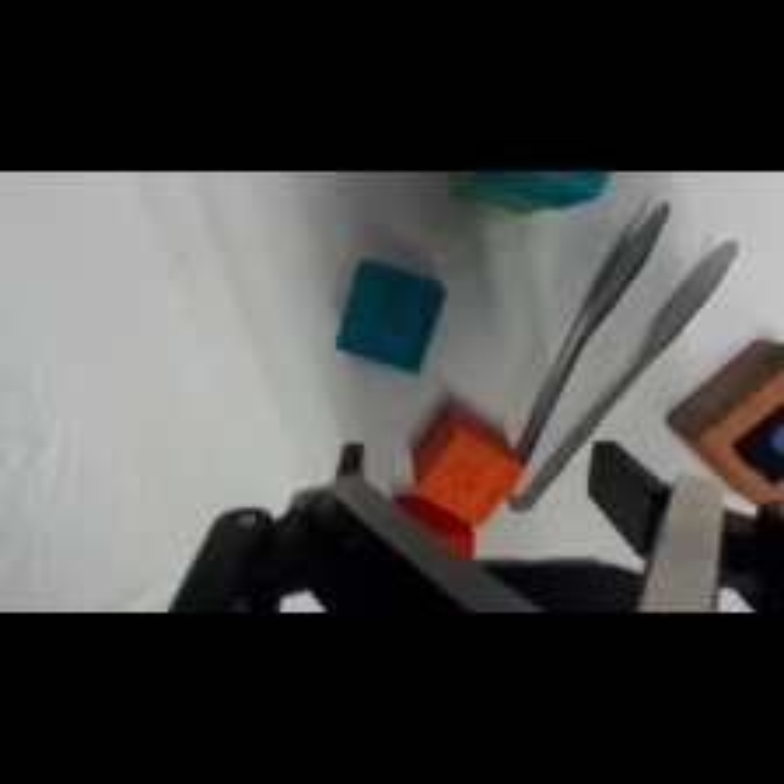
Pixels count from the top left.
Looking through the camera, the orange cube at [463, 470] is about 288 mm away.
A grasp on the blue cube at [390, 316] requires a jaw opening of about 53 mm.
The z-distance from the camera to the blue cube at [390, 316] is 258 mm.
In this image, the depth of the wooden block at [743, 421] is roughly 282 mm.
